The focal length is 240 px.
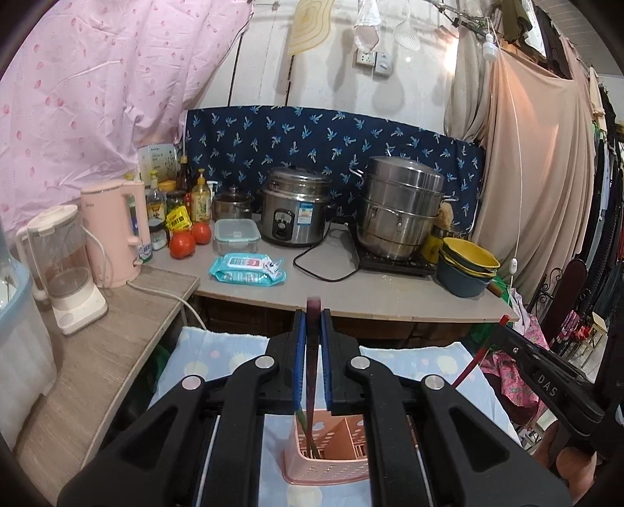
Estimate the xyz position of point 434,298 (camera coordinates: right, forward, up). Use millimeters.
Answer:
(385, 678, -144)

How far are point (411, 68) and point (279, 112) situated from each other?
721mm

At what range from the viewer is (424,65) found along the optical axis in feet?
2.782

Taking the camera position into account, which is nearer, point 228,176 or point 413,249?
point 413,249

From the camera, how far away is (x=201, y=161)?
998mm

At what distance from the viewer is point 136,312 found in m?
0.392

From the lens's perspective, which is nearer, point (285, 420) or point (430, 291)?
point (285, 420)

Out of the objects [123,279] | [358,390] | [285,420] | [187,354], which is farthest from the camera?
[123,279]

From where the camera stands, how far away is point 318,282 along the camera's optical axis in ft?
2.213

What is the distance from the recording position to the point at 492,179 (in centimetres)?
83.9

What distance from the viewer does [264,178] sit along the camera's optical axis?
1.044 metres

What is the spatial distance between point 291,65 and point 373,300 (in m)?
1.085

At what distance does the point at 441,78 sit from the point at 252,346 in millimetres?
1427

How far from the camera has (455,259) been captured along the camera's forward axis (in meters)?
0.681

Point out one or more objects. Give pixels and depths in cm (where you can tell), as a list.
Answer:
- blender [62,273]
- pink kettle [117,234]: 41.5 cm
- green chopstick [302,423]
- rice cooker [296,213]: 78.1 cm
- counter [351,296]: 63.3 cm
- pink slotted utensil basket [332,464]

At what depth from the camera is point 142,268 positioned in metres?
0.535

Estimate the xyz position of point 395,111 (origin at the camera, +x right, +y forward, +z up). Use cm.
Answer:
(40.4, 97.1, 69.0)

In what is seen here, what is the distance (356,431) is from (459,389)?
0.998ft
